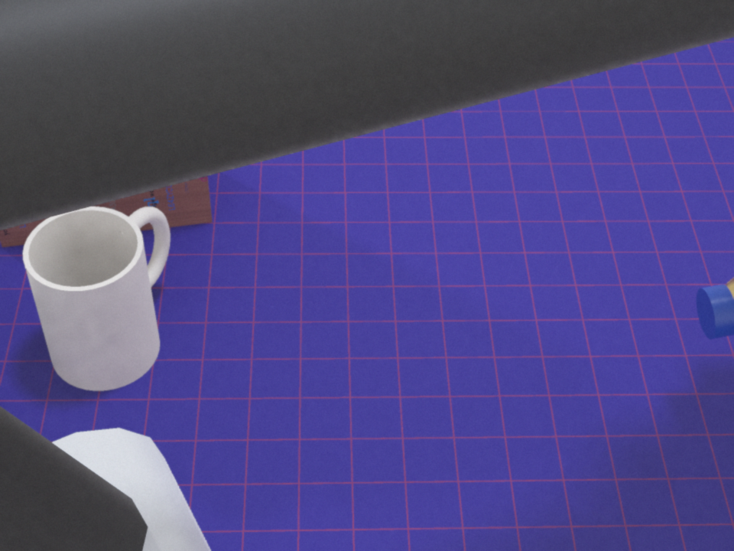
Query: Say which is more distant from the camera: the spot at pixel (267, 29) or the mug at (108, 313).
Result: The mug at (108, 313)
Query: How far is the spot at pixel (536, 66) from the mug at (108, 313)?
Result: Approx. 0.381 metres
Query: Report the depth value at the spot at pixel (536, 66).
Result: Approx. 0.363 metres
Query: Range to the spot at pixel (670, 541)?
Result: Approx. 0.657 metres
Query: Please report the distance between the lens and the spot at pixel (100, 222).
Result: Approx. 0.705 metres
